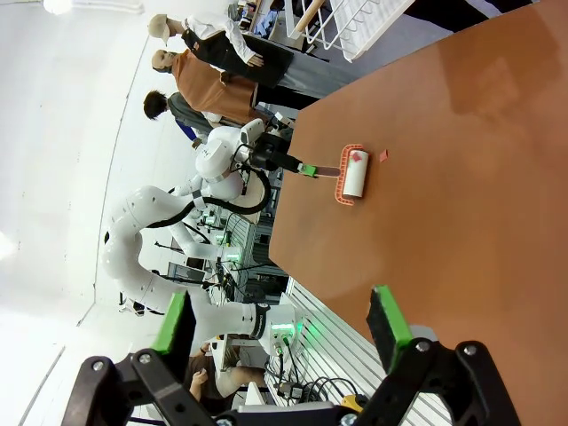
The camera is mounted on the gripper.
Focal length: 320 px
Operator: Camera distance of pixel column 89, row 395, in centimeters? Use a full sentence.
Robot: In this image, the depth of pixel column 89, row 395 is roughly 7.6cm.
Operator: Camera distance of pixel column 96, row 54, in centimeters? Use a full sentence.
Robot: In this image, the depth of pixel column 96, row 54 is roughly 293.8cm.
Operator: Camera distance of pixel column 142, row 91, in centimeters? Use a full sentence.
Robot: In this image, the depth of pixel column 142, row 91 is roughly 318.7cm.
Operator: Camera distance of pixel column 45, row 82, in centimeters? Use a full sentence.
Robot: In this image, the depth of pixel column 45, row 82 is roughly 279.2cm.
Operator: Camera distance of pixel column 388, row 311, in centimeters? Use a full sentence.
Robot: In this image, the depth of pixel column 388, row 311 is roughly 12.4cm.
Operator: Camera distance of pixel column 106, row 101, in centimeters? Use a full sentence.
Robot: In this image, the depth of pixel column 106, row 101 is roughly 308.1cm.
